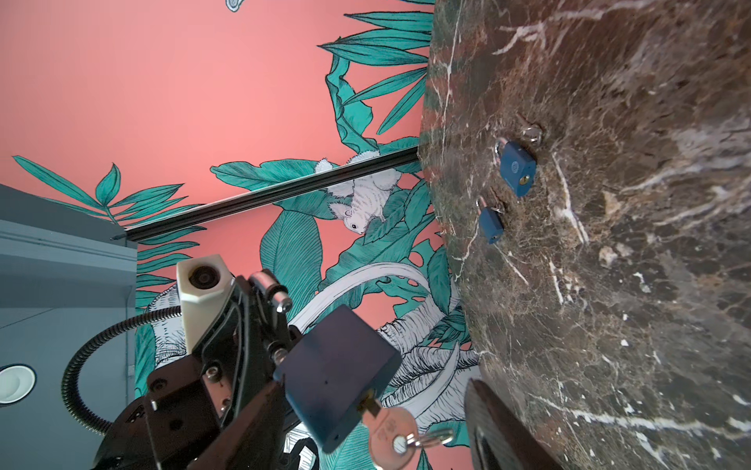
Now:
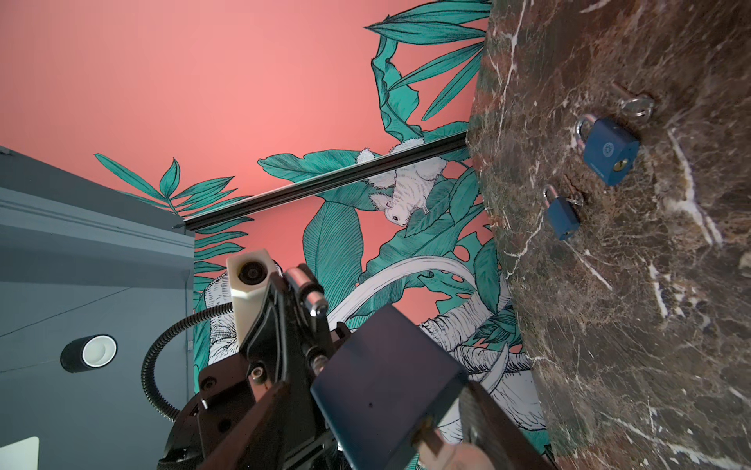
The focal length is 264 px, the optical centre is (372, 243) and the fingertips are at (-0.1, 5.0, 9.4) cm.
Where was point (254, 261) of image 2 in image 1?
[207, 265]
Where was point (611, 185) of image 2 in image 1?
[521, 196]
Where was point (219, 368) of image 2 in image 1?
[169, 370]
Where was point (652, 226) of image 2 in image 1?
[549, 230]
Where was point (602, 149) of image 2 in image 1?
[511, 166]
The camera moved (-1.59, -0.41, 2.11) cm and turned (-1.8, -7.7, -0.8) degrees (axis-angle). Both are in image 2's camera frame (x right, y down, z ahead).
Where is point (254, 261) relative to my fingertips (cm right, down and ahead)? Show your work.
In image 1: (207, 265)
Lens distortion: small
Corrected for the turn = (207, 265) rotated by (1.8, 7.7, 0.8) degrees = (253, 254)
Shift in y = 254 - 261 = -7 px, too small to triangulate
Estimated depth ~ 21.3 cm
Right of the camera ~ -9.5 cm
Down from the camera ~ 1.3 cm
Offset = (right, down, depth) - fingertips = (-9.5, 1.3, 21.3) - (-0.1, 5.0, 9.4) = (-9.4, -3.7, 11.9) cm
If I closed now, would that point be between the fingertips? no
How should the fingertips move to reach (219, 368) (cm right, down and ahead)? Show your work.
In image 1: (169, 370)
Lens distortion: small
Corrected for the turn = (169, 370) rotated by (1.8, 7.7, 0.8) degrees = (221, 347)
Shift in y = 347 - 368 = -21 px
Pixels from centre = 347 - 243 = 104 px
Depth = (focal length * move down - pixels from centre * move ahead) / shift = (264 * (-0.41) - 104 * 2.11) / (-21) = (-108.24 - 219.44) / (-21) = -327.68 / (-21) = 15.6 cm
Right of the camera ~ -9.1 cm
Down from the camera ~ 6.9 cm
Offset = (right, down, depth) - fingertips = (-9.1, 6.9, 15.6) - (-0.1, 5.0, 9.4) = (-9.0, 1.9, 6.2) cm
If I closed now, would that point be between the fingertips? no
